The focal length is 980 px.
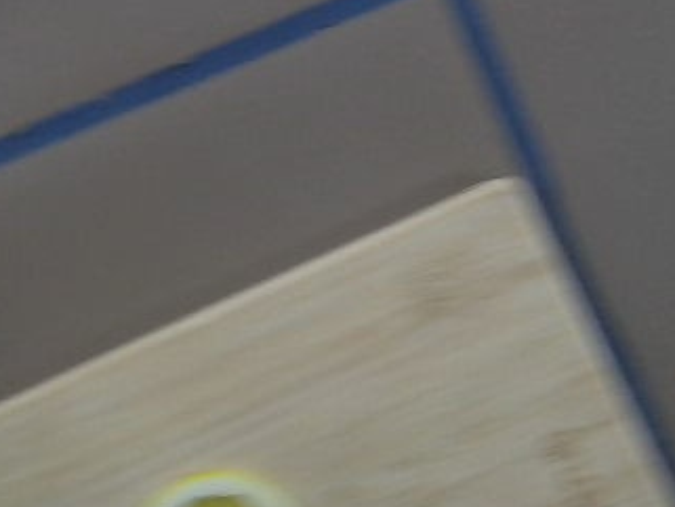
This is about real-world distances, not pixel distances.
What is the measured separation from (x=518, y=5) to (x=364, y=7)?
52 mm

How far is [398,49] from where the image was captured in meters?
0.339

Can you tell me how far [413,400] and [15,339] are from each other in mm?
139

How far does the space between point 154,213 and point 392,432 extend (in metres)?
0.110

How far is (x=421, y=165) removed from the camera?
341mm

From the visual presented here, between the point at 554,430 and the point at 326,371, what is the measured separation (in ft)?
0.263

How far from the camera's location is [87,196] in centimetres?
33.4

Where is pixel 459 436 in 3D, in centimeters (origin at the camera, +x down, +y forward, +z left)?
(6.2, 33.6, -4.1)

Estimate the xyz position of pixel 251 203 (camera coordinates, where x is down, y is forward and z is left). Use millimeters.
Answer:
(-18, 338, 30)

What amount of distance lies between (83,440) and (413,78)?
0.167 metres

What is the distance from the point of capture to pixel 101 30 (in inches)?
13.03

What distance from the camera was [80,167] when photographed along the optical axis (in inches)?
13.11

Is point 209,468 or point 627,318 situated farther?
point 627,318

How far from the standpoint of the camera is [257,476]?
1.084 feet

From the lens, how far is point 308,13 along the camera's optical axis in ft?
1.103

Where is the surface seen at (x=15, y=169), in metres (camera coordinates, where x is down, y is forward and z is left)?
(-0.029, 0.332, 0.112)

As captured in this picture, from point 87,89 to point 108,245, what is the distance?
5.4 centimetres

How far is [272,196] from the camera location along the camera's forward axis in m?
0.338

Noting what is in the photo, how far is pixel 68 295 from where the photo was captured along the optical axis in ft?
1.097
